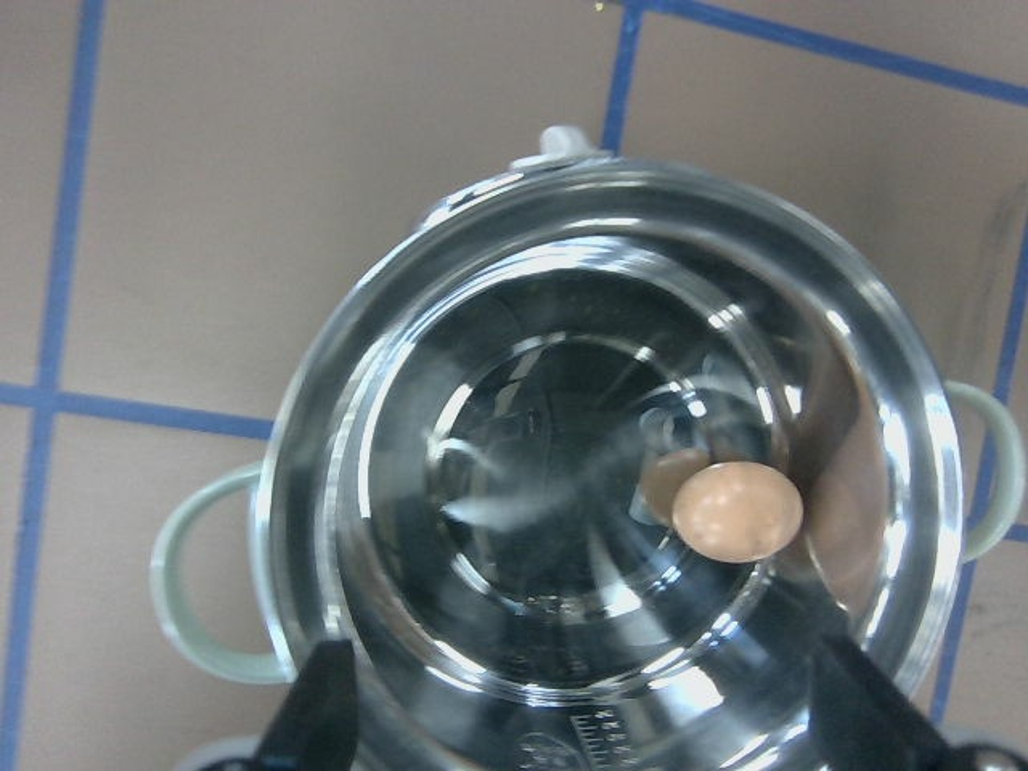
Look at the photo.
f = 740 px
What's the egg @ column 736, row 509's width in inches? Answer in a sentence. That'd be about 2 in.
